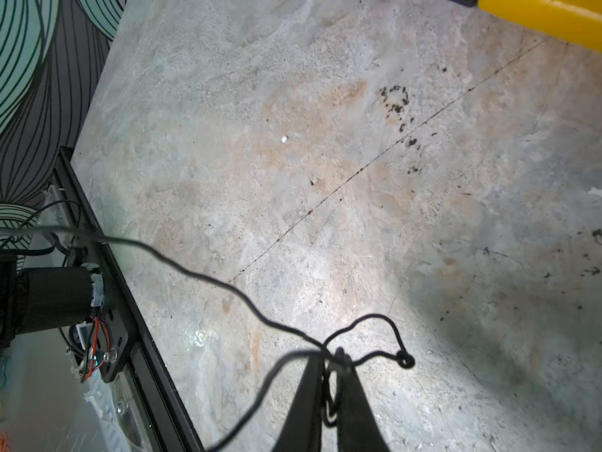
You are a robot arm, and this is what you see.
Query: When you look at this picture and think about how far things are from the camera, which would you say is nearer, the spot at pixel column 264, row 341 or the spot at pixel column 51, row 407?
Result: the spot at pixel column 264, row 341
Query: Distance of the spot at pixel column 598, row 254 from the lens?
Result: 0.092 metres
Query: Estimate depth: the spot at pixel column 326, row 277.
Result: 0.165 metres
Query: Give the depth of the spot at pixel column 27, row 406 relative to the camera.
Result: 0.456 metres
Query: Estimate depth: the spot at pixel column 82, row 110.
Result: 0.494 metres
